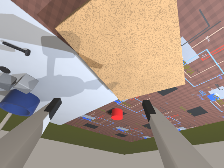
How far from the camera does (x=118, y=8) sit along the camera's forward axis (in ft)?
0.411

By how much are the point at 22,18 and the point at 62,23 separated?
10.2 cm

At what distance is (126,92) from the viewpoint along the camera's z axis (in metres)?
0.245

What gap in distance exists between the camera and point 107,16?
0.131m

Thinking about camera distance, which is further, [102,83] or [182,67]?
[102,83]

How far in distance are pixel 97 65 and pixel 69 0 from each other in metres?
0.103

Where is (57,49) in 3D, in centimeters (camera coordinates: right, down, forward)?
(-11.3, -7.2, 22.3)

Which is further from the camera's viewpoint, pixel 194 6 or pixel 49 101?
pixel 49 101

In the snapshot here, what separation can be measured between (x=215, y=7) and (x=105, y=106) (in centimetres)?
35.3

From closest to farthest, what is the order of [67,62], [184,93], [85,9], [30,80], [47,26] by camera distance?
[85,9] → [47,26] → [67,62] → [30,80] → [184,93]

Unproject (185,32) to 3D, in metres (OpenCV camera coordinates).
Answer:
(0.128, -0.089, 0.186)

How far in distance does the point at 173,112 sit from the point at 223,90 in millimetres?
156

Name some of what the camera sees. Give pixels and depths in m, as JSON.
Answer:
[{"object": "coin", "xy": [5, 70], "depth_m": 0.274}, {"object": "cylinder", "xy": [117, 114], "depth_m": 0.383}, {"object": "cube", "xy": [26, 84], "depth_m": 0.270}, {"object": "box", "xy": [128, 44], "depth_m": 0.157}, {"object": "bolt", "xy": [26, 52], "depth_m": 0.218}]

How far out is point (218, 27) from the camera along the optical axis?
0.177 m

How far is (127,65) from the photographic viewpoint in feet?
0.609

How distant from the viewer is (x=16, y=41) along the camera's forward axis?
0.702 feet

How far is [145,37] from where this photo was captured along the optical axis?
14.9 cm

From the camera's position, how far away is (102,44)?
0.522 ft
